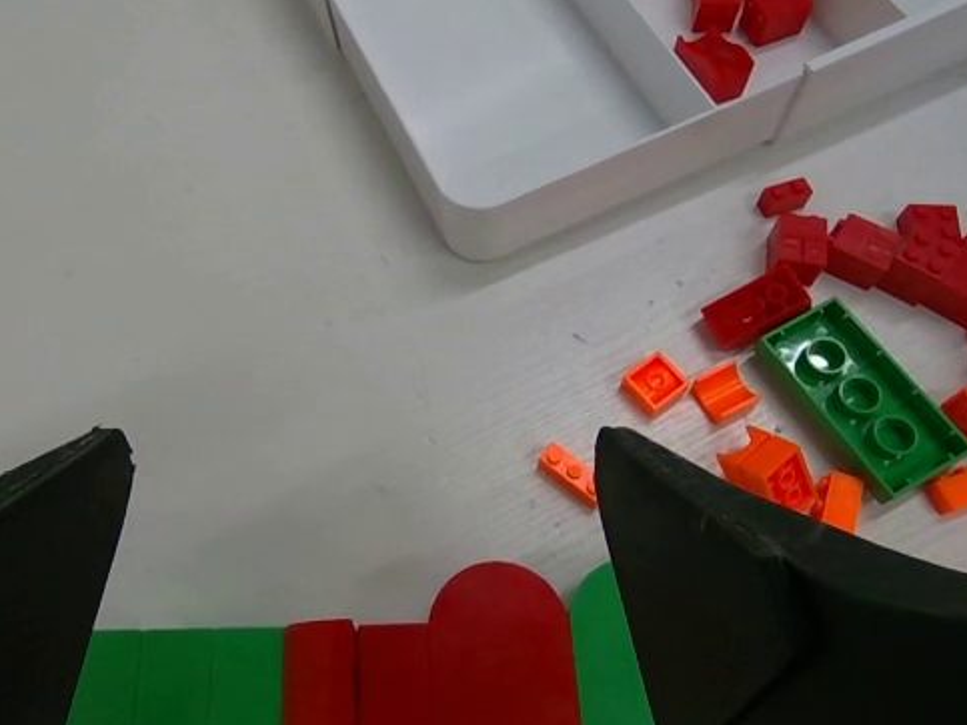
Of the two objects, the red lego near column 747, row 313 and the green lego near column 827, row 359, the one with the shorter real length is the red lego.
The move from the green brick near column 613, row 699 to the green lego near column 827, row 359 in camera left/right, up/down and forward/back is 3.6in right, 3.5in up and 2.4in forward.
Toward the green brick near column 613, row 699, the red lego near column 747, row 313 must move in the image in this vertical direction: down.
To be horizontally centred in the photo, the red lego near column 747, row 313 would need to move left.
